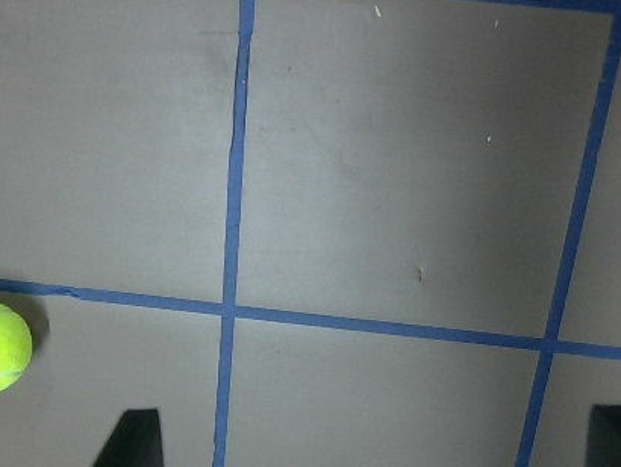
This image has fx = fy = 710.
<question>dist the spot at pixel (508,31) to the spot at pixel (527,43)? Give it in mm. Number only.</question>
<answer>15</answer>
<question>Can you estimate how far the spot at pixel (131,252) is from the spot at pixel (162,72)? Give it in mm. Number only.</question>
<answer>131</answer>
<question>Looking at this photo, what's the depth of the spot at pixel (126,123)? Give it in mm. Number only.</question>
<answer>484</answer>
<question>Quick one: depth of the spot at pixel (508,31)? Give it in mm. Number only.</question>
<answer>448</answer>
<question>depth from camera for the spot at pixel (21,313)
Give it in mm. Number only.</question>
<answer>532</answer>
